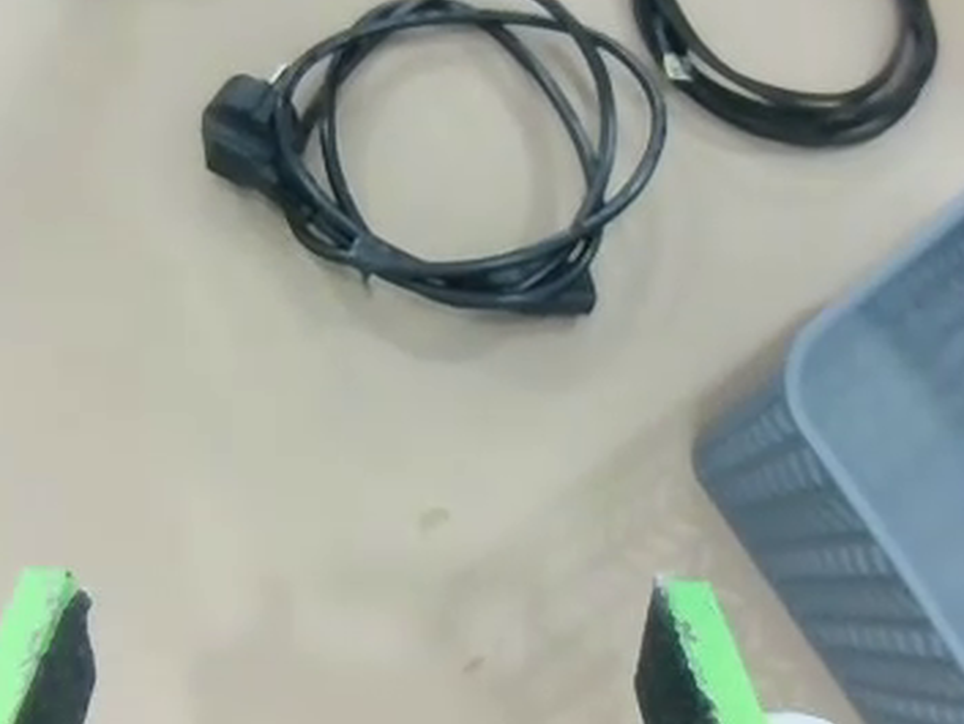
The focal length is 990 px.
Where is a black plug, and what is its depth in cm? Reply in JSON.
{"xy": [241, 146], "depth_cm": 38.3}
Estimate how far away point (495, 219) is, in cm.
41.6
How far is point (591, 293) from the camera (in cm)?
39.0
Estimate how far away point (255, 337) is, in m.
0.395
